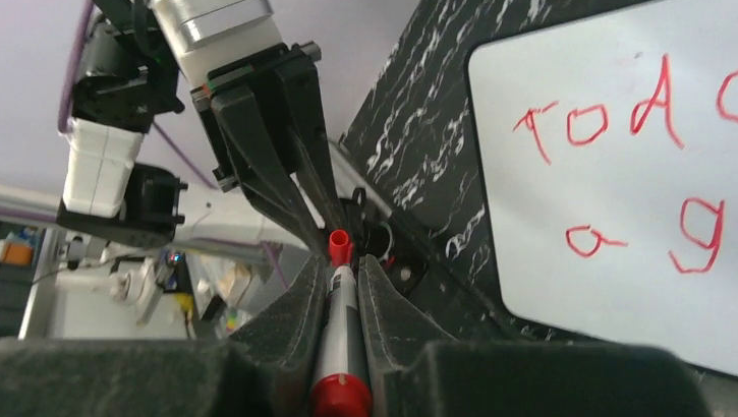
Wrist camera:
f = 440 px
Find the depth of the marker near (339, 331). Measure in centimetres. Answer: It's roughly 9.0 centimetres from the lens.
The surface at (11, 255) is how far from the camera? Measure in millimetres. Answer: 2778 millimetres or so.
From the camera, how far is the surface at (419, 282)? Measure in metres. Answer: Somewhere near 0.660 metres.
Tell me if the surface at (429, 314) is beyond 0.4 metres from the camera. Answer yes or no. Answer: yes
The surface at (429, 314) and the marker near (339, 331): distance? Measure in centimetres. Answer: The distance is about 56.4 centimetres.
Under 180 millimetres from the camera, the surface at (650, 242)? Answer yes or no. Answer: no
